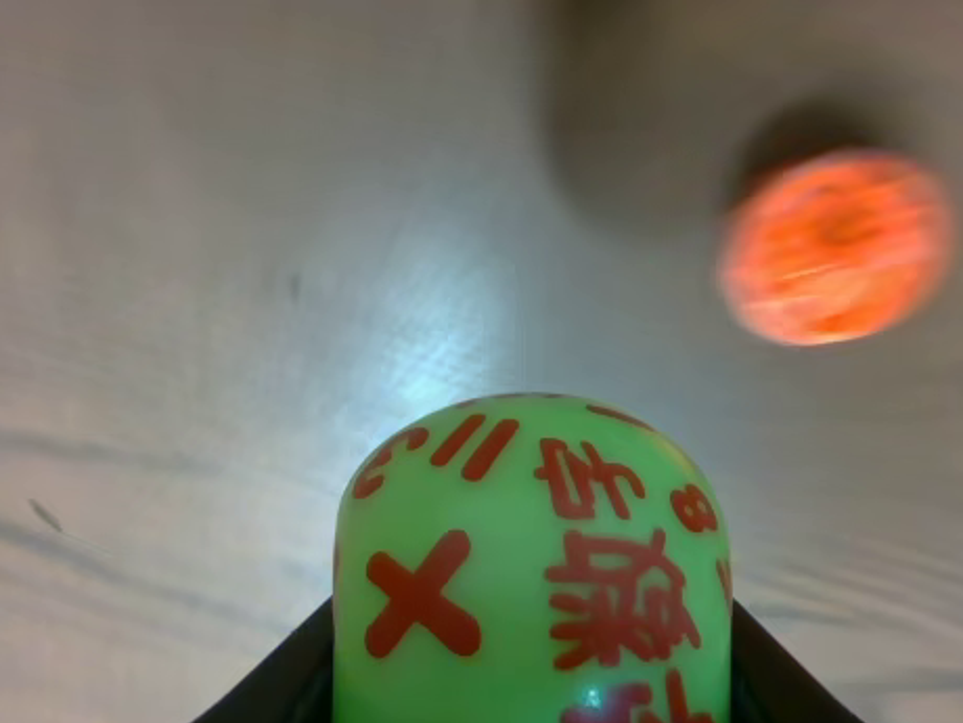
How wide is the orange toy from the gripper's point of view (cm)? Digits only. 6.9
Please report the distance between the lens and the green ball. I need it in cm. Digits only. 6.9
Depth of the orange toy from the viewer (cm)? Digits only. 18.3
